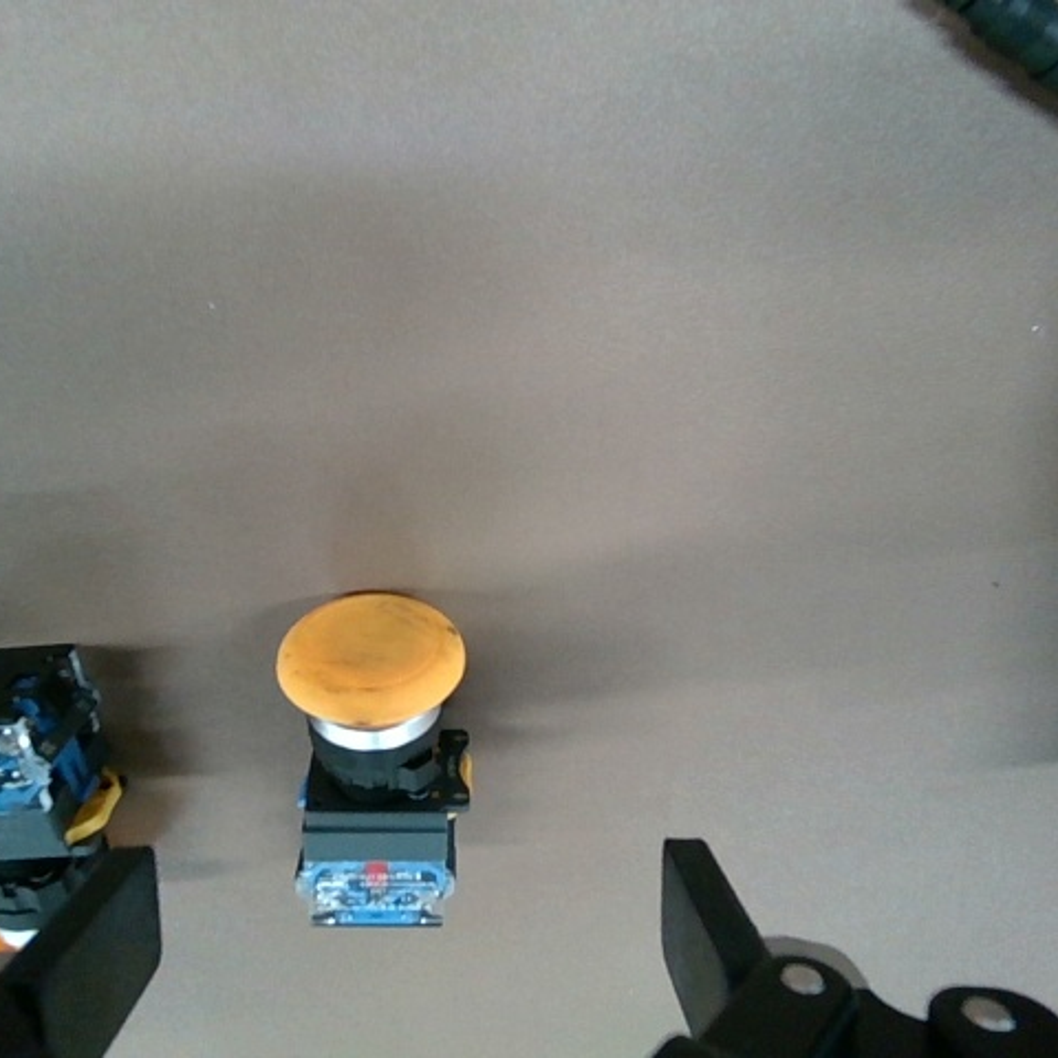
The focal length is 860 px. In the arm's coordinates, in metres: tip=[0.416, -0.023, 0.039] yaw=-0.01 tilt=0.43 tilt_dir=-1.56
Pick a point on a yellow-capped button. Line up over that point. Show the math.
Yellow-capped button: at (373, 750)
Going straight down, the gripper lands at: (419, 783)
Error right in the picture ≈ -0.008 m
Error up in the picture ≈ 0.010 m
Picture right, in the arm's axes = (cos(yaw), sin(yaw)) = (cos(-0.01), sin(-0.01)) = (1.000, -0.010)
Picture up, in the arm's axes = (-sin(yaw), cos(yaw)) = (0.010, 1.000)
Move = error right × picture right + error up × picture up = -0.008 × (1.000, -0.010) + 0.010 × (0.010, 1.000) = (-0.008, 0.010) m
New position = tip + move = (0.416, -0.023) + (-0.008, 0.010) = (0.408, -0.013) m
Length of the move = √((-0.008)² + 0.010²) = 0.013 m
Lined up before the move (within 0.02 m)? 0.013 < 0.02, so yes
